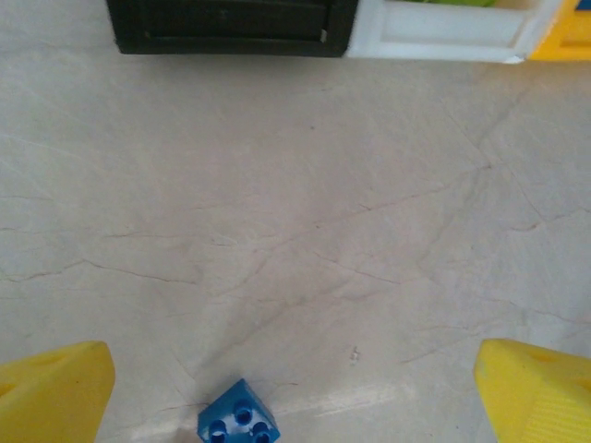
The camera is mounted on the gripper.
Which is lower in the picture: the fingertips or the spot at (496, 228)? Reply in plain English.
In the picture, the fingertips appear lower than the spot at (496, 228).
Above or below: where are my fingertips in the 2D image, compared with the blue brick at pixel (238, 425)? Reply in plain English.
In the 2D image, the fingertips are above the blue brick at pixel (238, 425).
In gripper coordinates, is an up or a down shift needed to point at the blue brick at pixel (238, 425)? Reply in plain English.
In the end effector's frame, pointing straight at the blue brick at pixel (238, 425) requires the gripper to move down.
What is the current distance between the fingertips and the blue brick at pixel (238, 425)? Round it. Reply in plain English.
Around 11 cm to the blue brick at pixel (238, 425).
